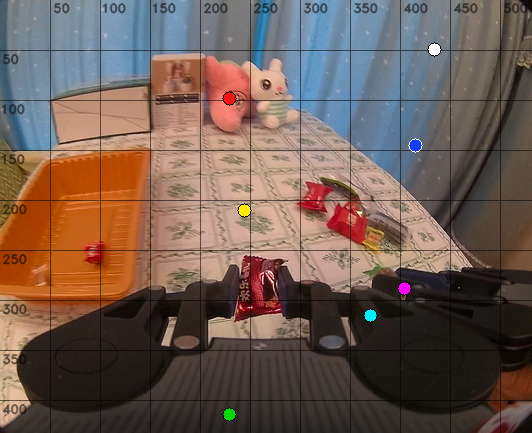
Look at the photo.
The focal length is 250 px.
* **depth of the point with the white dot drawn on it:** 67.3 cm
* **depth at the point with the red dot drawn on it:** 59.2 cm
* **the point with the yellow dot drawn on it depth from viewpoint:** 38.5 cm
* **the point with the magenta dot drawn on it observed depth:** 15.8 cm
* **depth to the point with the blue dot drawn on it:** 101.0 cm
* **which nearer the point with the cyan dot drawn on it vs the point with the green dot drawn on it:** The point with the green dot drawn on it
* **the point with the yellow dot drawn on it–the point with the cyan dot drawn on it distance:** 32.2 cm
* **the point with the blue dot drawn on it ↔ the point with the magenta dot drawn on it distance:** 114.0 cm
